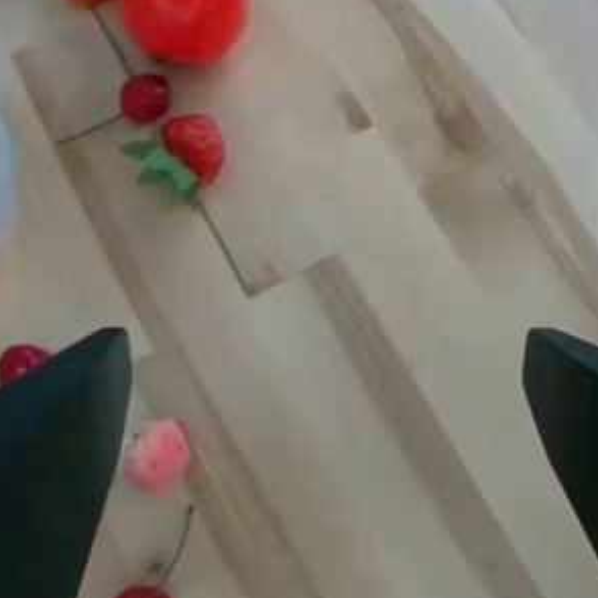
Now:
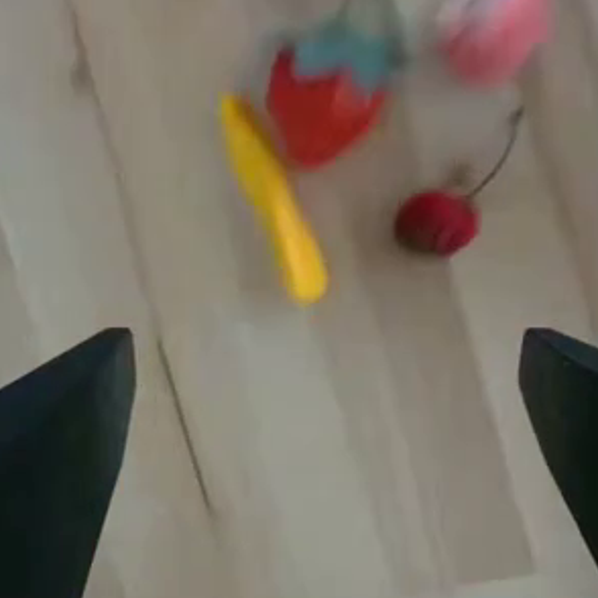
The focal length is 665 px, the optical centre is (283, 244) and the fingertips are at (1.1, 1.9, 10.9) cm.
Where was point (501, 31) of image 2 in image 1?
[149, 463]
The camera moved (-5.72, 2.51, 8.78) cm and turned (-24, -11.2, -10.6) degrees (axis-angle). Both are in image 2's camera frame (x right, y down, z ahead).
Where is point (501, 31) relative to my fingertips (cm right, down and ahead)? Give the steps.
In image 1: (149, 463)
Lens distortion: small
Corrected for the turn = (149, 463) rotated by (24, 11.2, 10.6) degrees = (274, 161)
Parallax in x = 274 − 501 = -227 px
Pixels from centre = 274 − 283 = -9 px
Depth = (focal length × move right − pixels from centre × move ahead) / parallax = (665 × (-5.72) − (-9) × 8.78) / (-227) = (-3803.8 − (-79.02)) / (-227) = -3724.78 / (-227) = 16.4 cm
Right of the camera = (x − centre x) × depth / focal length = (501 − 283) × 16.4 / 665 = 5.4 cm
Down from the camera = (y − centre y) × depth / focal length = (31 − 244) × 16.4 / 665 = -5.3 cm
Offset = (right, down, depth) − fingertips = (5.4, -5.3, 16.4) − (1.1, 1.9, 10.9) = (4.3, -7.2, 5.5) cm
If I closed now, would that point be between the fingertips? no
